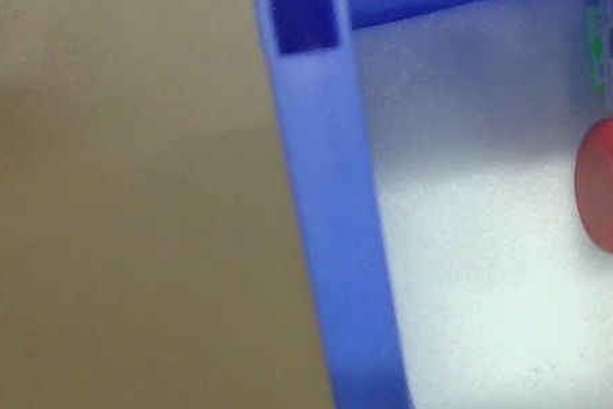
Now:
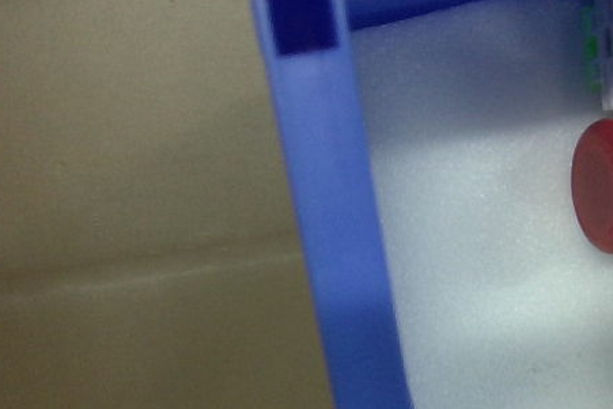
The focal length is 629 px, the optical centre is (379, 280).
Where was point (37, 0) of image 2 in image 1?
out of view
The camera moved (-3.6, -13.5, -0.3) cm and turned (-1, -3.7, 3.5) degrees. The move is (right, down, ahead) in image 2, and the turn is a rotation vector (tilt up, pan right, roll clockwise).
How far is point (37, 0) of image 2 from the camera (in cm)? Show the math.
Match in image 1: out of view, so can't triangulate
Depth: about 20.7 cm
